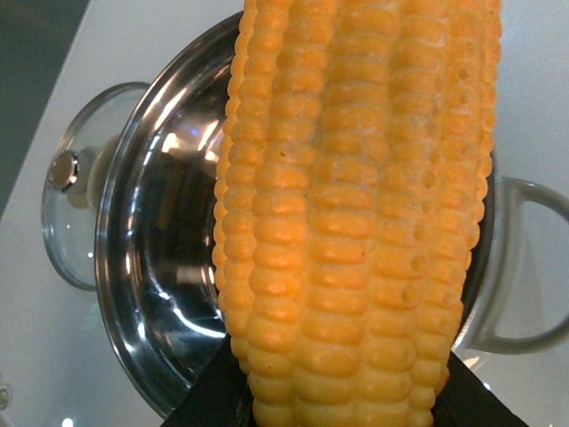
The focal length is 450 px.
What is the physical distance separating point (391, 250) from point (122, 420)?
450mm

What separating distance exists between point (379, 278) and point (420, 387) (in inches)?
0.77

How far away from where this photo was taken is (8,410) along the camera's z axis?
0.526 meters

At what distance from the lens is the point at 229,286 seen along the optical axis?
71mm

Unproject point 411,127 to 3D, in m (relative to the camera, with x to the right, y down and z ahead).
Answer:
(0.019, -0.013, 0.066)

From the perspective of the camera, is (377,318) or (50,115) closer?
(377,318)

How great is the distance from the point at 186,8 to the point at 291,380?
505 millimetres

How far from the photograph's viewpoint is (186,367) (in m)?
0.266

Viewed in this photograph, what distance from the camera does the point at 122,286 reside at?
27.7 centimetres

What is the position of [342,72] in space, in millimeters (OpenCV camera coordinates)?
(9, -22, 68)

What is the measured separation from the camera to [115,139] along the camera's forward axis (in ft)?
1.019

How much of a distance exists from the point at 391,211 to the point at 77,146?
512 millimetres

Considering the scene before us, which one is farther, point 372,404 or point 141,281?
point 141,281

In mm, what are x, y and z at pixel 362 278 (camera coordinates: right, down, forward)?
(11, 10, 65)

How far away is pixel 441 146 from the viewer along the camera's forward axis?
0.067m

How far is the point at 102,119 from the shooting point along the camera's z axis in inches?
19.54

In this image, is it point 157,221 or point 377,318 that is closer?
point 377,318

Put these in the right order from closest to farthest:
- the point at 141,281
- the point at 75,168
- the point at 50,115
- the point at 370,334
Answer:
1. the point at 370,334
2. the point at 141,281
3. the point at 75,168
4. the point at 50,115

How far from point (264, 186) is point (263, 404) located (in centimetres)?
3.3

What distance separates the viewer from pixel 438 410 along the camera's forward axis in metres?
0.067

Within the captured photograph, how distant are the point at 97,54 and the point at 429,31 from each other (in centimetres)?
57.5

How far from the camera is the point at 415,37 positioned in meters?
0.067

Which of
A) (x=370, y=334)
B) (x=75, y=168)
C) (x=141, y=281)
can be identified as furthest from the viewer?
(x=75, y=168)
